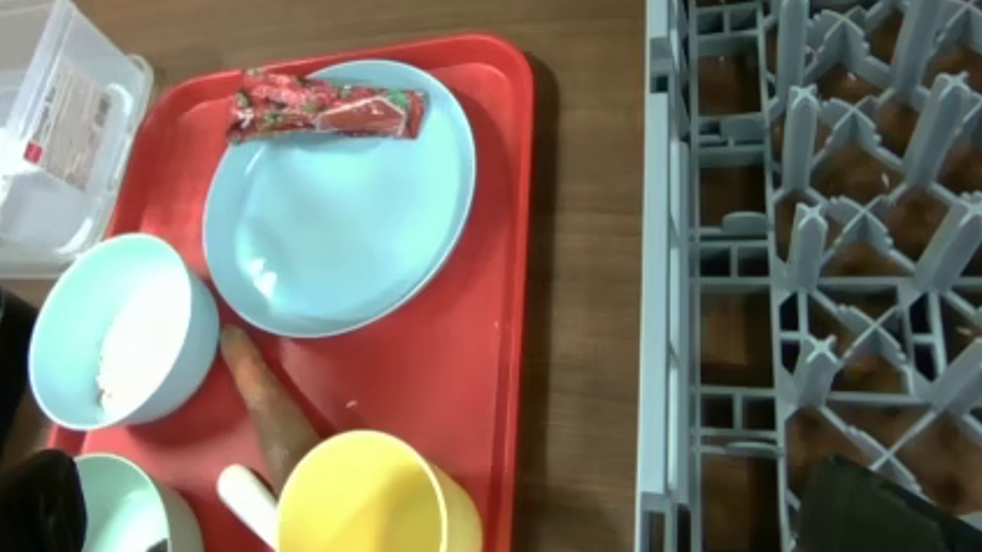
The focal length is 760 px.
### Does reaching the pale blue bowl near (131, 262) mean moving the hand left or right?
Looks like left.

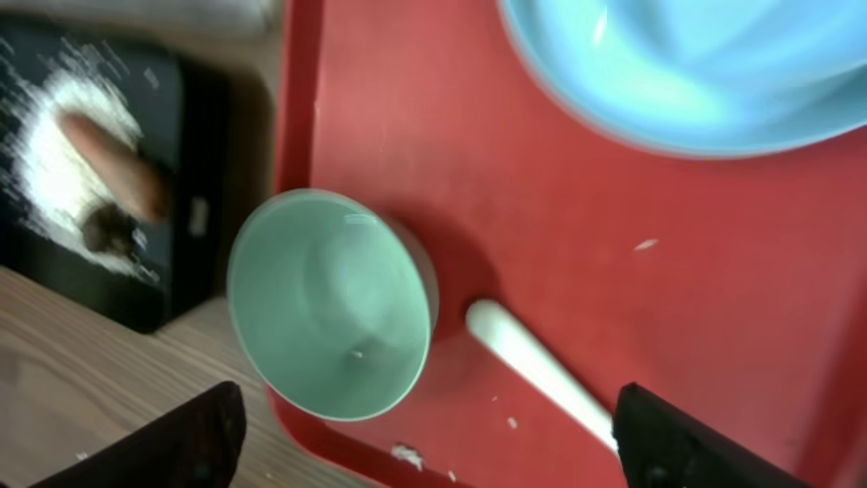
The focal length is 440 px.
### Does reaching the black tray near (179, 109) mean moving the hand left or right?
Looks like left.

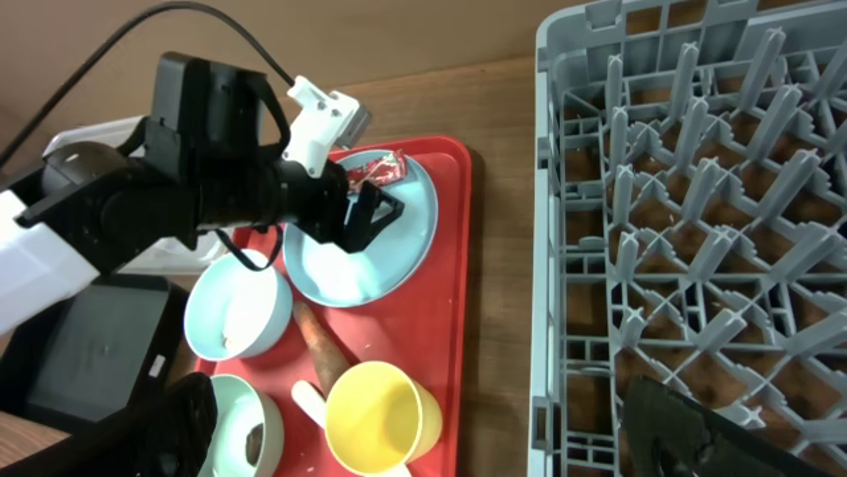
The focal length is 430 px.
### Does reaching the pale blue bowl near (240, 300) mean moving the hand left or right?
Looks like left.

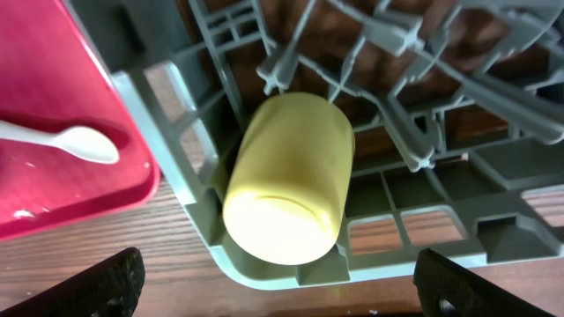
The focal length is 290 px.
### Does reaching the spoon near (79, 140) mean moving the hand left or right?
Looks like left.

